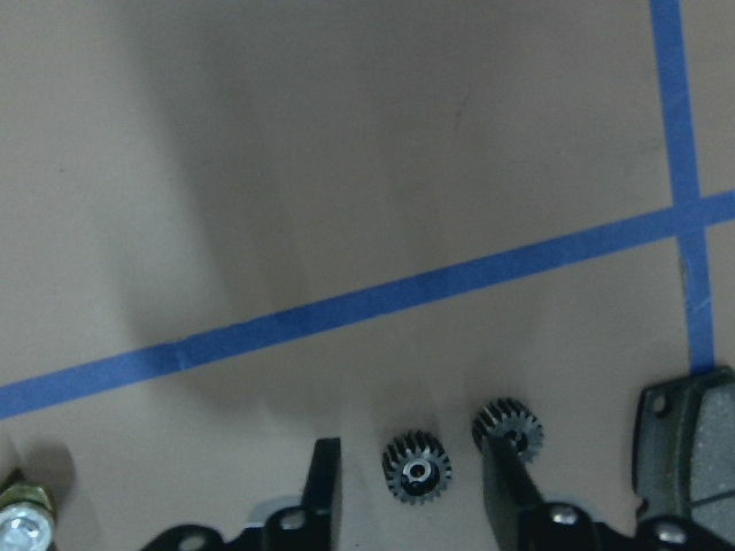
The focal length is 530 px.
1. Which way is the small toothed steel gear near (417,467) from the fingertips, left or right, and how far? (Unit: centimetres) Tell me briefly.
Estimate: 0.3 centimetres to the right.
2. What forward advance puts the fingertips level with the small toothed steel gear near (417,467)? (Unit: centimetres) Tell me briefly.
1.8 centimetres ahead.
